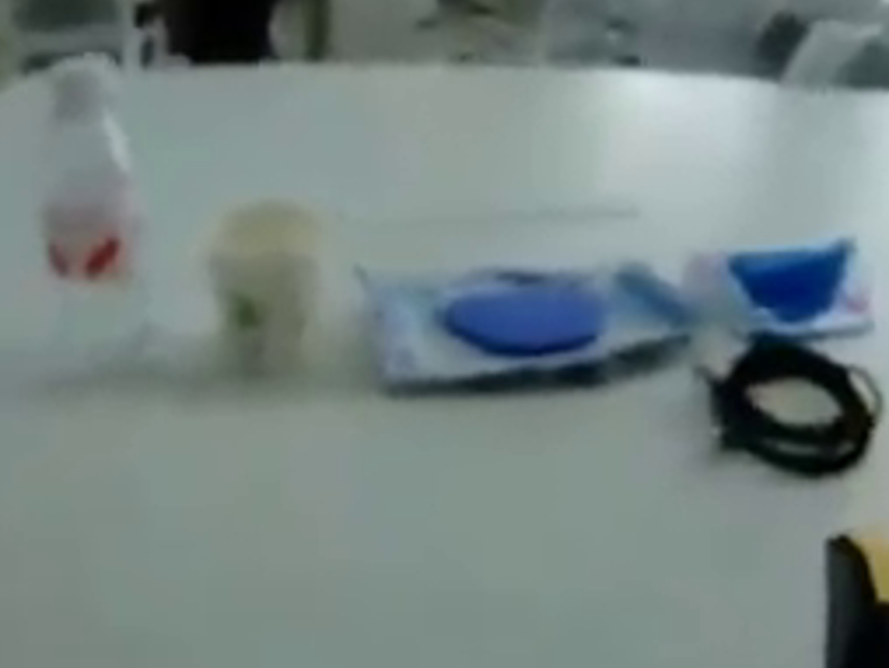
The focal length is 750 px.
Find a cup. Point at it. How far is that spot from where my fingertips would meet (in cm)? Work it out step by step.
Where the fingertips would meet: at (378, 518), depth ≈ 12.4 cm
Cup: at (260, 288), depth ≈ 38.4 cm
Ahead = object depth - fingertip depth = 38.4 - 12.4 = 26.0 cm
Right of the fingertips ≈ -6.7 cm
Down from the fingertips ≈ -2.1 cm
Distance = √(ahead² + right² + down²) = √(26.0² + (-6.7)² + (-2.1)²) = 26.9 cm
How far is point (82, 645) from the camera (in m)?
0.238
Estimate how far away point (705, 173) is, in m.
0.785
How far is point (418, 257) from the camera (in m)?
0.560
